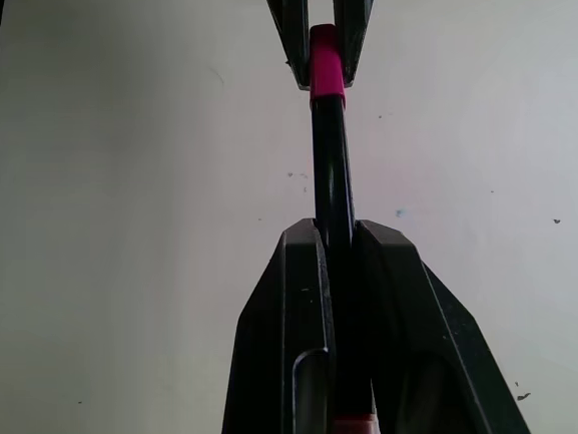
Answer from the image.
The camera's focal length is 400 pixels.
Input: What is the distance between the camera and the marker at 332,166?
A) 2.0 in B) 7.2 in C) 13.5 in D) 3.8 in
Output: D
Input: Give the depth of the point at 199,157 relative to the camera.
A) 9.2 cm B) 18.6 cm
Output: B
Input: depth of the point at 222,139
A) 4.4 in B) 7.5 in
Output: B
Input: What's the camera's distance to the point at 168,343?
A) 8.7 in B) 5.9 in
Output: B
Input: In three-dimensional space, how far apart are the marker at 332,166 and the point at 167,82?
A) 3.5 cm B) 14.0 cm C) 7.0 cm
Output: B
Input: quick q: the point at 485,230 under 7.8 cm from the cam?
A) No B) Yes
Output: A
